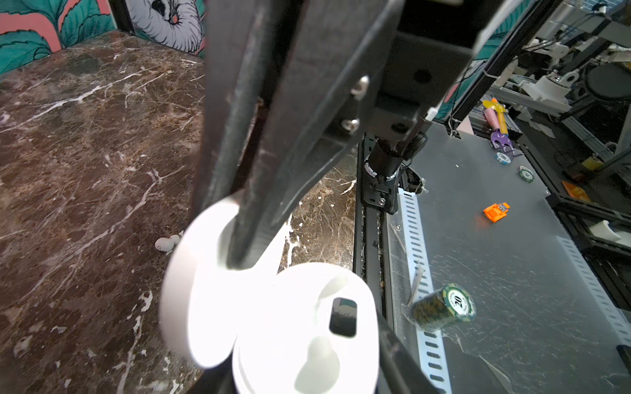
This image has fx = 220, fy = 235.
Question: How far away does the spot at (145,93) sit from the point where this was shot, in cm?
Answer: 47.4 cm

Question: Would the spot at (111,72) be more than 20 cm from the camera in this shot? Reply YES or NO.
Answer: YES

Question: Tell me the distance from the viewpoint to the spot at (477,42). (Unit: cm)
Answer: 6.4 cm

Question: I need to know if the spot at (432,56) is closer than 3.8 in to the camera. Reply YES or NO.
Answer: YES

